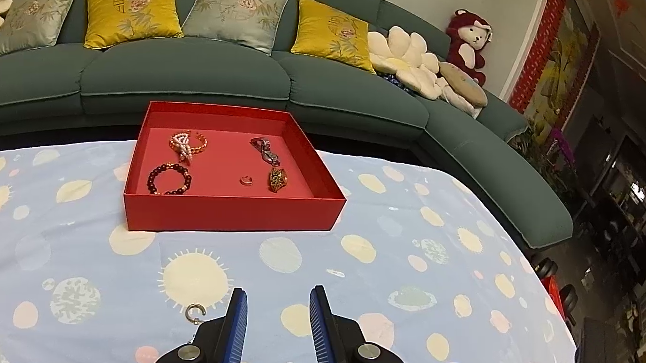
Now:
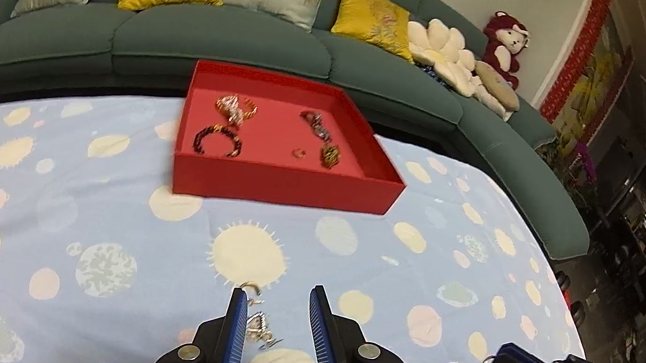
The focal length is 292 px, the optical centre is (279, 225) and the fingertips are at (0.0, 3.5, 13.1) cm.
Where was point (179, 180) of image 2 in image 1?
[133, 218]
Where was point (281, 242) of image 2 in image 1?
[226, 266]
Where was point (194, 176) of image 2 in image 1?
[147, 213]
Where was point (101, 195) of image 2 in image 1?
[69, 236]
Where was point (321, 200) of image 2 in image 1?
[267, 223]
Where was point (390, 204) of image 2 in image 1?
[334, 219]
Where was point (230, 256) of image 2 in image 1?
[179, 281]
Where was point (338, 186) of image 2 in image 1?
[282, 208]
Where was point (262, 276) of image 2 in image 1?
[207, 298]
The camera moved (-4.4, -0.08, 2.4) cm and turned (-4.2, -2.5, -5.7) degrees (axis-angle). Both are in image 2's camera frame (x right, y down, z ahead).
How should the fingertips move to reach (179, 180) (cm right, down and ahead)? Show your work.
Same point in image 1: (133, 218)
Lens distortion: too large to triangulate
Depth by eye ≈ 24.6 cm
Right of the camera ≈ -8.9 cm
Down from the camera ≈ -4.1 cm
Offset = (right, down, depth) - fingertips = (-8.9, -4.1, 24.6) - (0.0, 3.5, 13.1) = (-8.9, -7.6, 11.5) cm
If I closed now, would that point be between the fingertips? no
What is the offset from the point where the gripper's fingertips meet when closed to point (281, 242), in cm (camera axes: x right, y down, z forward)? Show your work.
Same point in image 1: (226, 266)
Lens distortion: small
Corrected for the turn = (226, 266) rotated by (4.2, 2.5, 5.7) degrees = (237, 239)
Disparity in x = 237 - 281 = -44 px
Pixels from centre = 237 - 279 = -42 px
Depth = (focal length × move right - pixels from centre × move ahead) / disparity = (292 × (-4.4) - (-42) × 2.4) / (-44) = (-1284.8 - (-100.8)) / (-44) = -1184 / (-44) = 26.9 cm
Right of the camera = (x - centre x) × depth / focal length = (281 - 279) × 26.9 / 292 = 0.2 cm
Down from the camera = (y - centre y) × depth / focal length = (242 - 225) × 26.9 / 292 = 1.6 cm
Offset = (right, down, depth) - fingertips = (0.2, 1.6, 26.9) - (0.0, 3.5, 13.1) = (0.2, -1.9, 13.8) cm
If I closed now, would that point be between the fingertips? no
